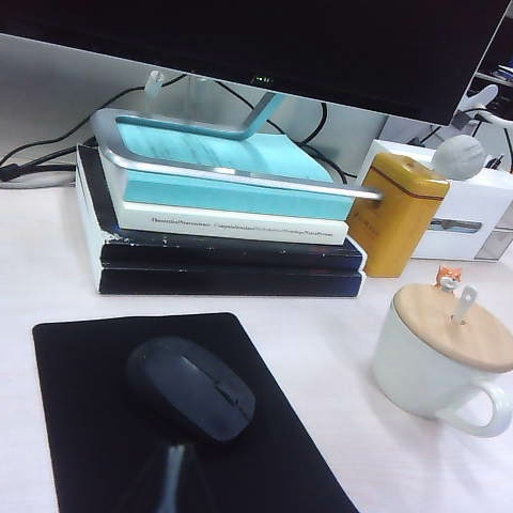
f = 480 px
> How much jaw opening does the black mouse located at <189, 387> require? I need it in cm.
5.4 cm
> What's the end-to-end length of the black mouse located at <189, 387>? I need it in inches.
3.7 in
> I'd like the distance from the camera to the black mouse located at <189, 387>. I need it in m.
0.328 m
